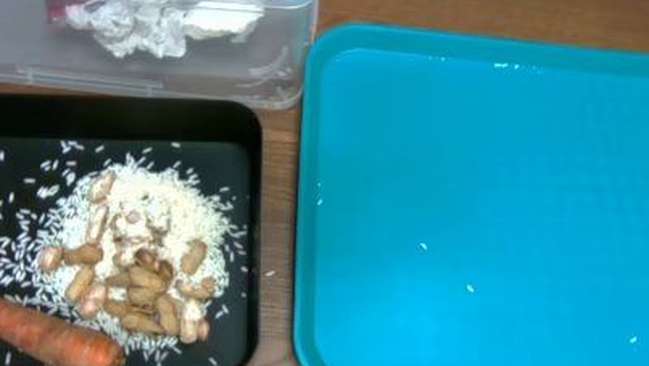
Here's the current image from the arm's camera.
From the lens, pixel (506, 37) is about 48.0 cm away.
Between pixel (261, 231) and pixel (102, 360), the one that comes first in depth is pixel (102, 360).
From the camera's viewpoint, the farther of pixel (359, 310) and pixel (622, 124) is pixel (622, 124).
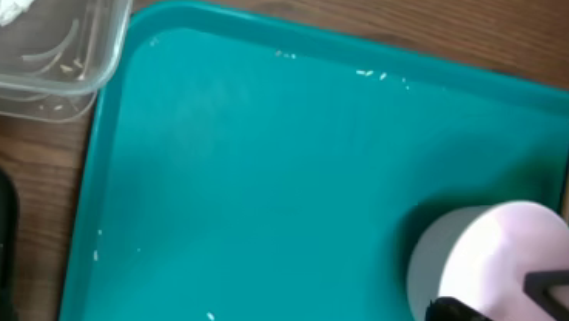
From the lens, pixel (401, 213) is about 36.8 cm away.
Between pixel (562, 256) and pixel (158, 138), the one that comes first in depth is pixel (158, 138).
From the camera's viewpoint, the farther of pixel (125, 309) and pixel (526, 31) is pixel (526, 31).
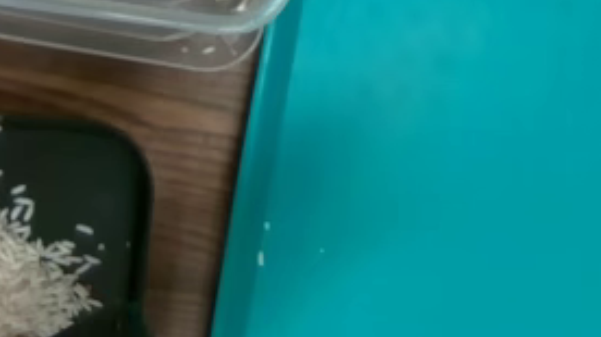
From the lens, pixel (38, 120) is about 29.7 cm away.
